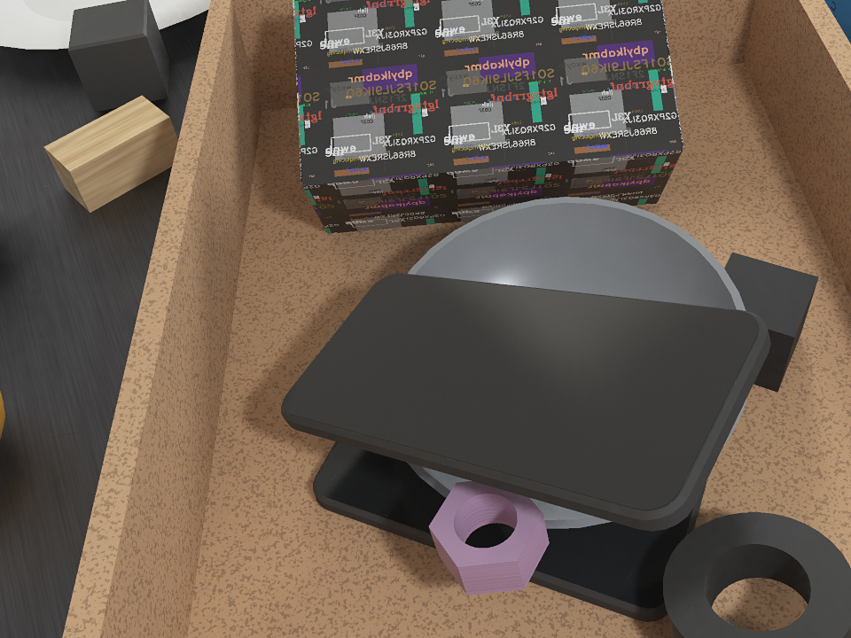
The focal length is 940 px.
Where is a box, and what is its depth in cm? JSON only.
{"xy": [480, 106], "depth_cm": 41.0}
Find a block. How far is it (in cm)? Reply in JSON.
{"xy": [119, 53], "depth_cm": 54.1}
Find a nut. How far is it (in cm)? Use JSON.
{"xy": [496, 561], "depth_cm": 28.7}
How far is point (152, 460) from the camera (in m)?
0.317
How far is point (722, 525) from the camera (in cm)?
31.7
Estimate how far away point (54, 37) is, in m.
0.604
